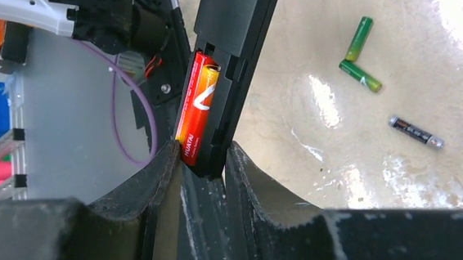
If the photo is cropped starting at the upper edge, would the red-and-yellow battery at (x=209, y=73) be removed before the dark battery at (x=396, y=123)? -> yes
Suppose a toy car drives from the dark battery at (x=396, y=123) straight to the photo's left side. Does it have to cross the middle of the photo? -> yes
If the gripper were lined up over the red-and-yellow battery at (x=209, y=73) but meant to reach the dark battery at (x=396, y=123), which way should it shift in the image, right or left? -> right
